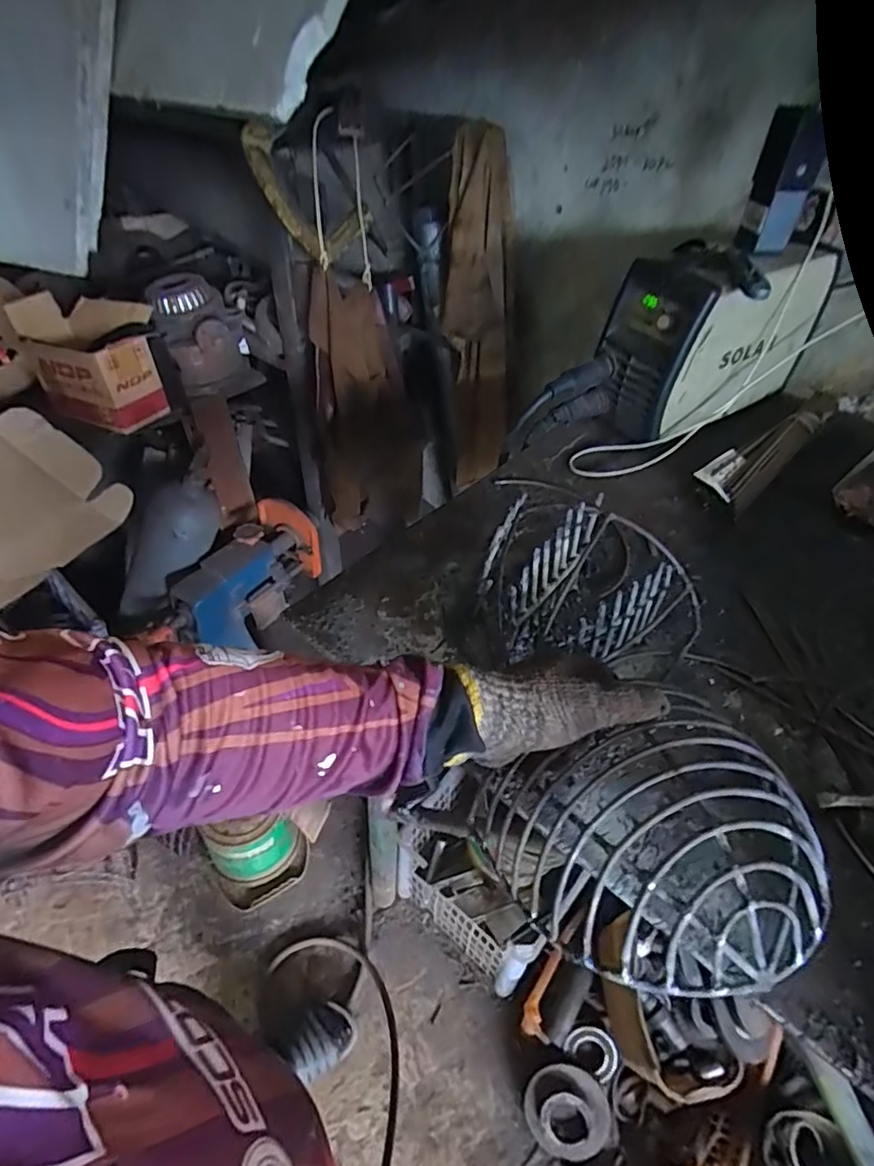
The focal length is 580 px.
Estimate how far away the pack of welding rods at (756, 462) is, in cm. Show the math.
Edges: (721, 500), (811, 410)
Actual size ~ 17.6 cm
Apparent size = sqrt((811 - 721)**2 + (500 - 410)**2) = 127 px
Distance from the camera = focal length * actual size / apparent size = 580 * 17.6 / 127 = 80.4 cm
